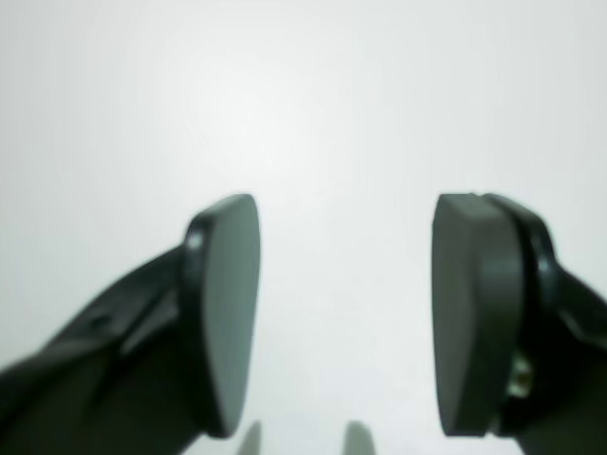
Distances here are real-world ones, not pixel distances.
distance pixel 295,38 and pixel 466,356 Answer: around 28.4cm
What's the z-distance of pixel 440,159 from the camera? Answer: around 28.8cm
At what distance from the camera does pixel 24,252 appear? Answer: around 29.6cm
Which of pixel 295,38 or pixel 307,388 is the shorter distance from the camera? Answer: pixel 307,388
is the camera less than 20cm away from pixel 466,356
Answer yes or no. Answer: yes
Distance of pixel 192,58 from the lens? Answer: around 33.9cm
